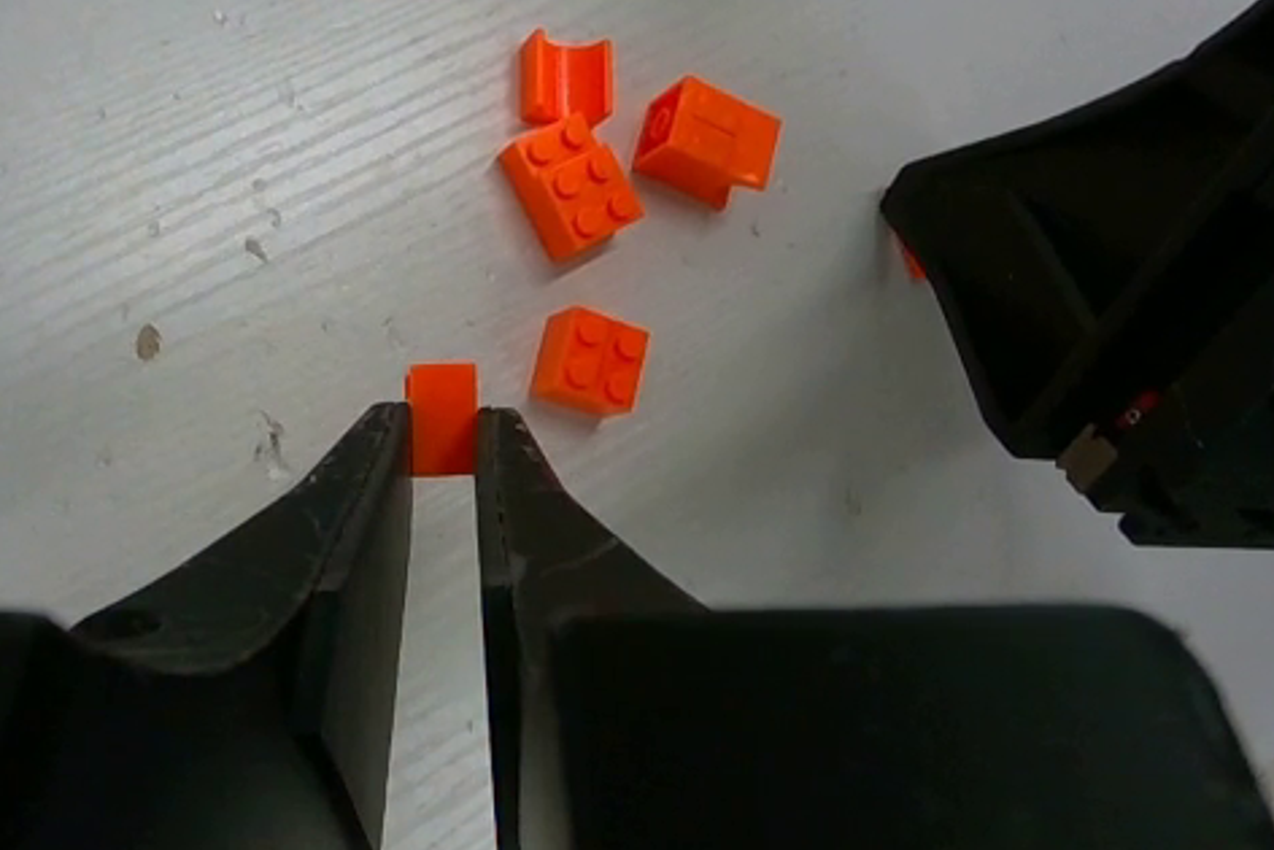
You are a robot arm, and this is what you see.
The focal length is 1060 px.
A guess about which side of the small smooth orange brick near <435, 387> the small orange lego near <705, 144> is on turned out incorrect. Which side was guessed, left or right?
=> Left
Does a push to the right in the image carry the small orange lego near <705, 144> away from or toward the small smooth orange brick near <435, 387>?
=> Away from
